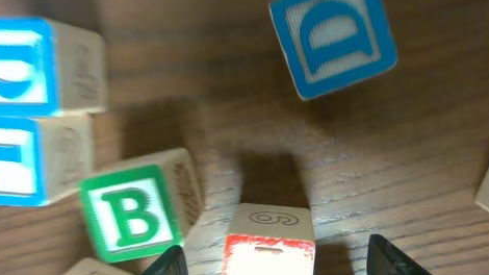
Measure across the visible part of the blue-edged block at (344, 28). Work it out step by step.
Real size ~ 3.0 cm
Endpoints: (283, 50), (385, 14)
Apparent size = sqrt((385 - 283)**2 + (50 - 14)**2) = 108 px
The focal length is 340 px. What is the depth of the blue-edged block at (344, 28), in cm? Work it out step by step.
Distance = focal length * real size / apparent size = 340 * 3.0 / 108 = 9.4 cm
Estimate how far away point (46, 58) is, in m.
0.10
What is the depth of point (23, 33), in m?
0.10
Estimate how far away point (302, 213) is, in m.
0.13
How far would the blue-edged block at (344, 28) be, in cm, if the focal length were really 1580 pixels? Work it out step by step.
Distance = focal length * real size / apparent size = 1580 * 3.0 / 108 = 43.9 cm
